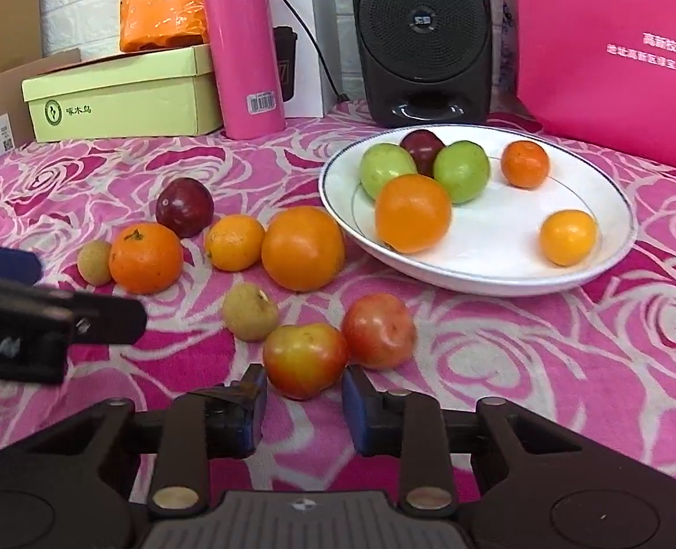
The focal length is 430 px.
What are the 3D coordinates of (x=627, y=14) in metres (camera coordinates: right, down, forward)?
(0.266, -0.229, 0.269)

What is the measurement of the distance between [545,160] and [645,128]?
156mm

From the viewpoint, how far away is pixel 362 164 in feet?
0.907

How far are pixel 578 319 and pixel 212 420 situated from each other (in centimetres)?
18.1

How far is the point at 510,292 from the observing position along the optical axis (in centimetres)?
18.4

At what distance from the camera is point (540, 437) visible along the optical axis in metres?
0.078

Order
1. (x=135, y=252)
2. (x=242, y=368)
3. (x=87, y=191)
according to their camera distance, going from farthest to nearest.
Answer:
(x=87, y=191), (x=135, y=252), (x=242, y=368)

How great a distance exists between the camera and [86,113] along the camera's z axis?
0.416 m

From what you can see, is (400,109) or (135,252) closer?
(135,252)

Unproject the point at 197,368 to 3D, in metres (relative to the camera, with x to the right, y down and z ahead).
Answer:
(-0.060, 0.041, 0.177)

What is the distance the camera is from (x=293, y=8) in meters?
0.372

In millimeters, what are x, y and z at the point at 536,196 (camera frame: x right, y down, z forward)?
(143, -55, 284)

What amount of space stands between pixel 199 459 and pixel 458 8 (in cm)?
37.9

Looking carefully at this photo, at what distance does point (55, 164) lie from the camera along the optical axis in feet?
1.261

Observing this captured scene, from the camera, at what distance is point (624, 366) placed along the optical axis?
0.539ft

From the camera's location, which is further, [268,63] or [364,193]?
[268,63]

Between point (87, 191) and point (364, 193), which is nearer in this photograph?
point (364, 193)

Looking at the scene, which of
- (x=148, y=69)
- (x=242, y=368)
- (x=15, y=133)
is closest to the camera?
(x=242, y=368)

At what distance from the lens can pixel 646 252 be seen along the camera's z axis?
227 millimetres

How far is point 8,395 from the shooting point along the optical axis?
0.154 meters

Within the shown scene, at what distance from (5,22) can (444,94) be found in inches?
25.01

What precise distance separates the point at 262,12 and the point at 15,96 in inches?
15.19

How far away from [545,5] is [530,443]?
1.214ft
